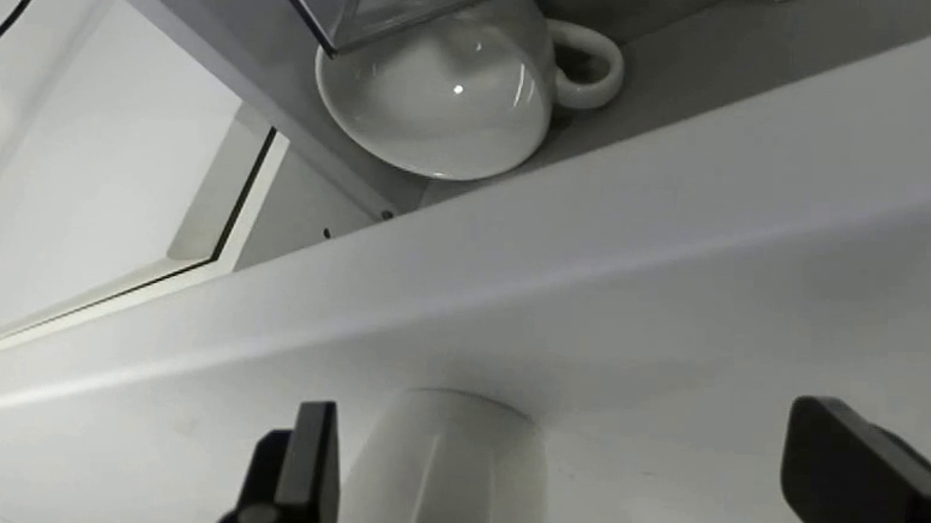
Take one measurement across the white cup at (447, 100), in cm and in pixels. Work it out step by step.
Actual size ≈ 11.9 cm
Edge pixels: (345, 130), (619, 51)
Apparent size = sqrt((619 - 345)^2 + (130 - 51)^2) = 285 px
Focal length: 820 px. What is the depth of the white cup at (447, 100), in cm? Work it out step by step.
Distance = focal length * actual size / apparent size = 820 * 11.9 / 285 = 34.2 cm
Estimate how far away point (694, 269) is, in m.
0.148
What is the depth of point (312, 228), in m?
0.380
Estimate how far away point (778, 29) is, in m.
0.290
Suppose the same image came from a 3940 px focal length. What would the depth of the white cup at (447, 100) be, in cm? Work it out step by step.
Distance = focal length * actual size / apparent size = 3940 * 11.9 / 285 = 164.5 cm
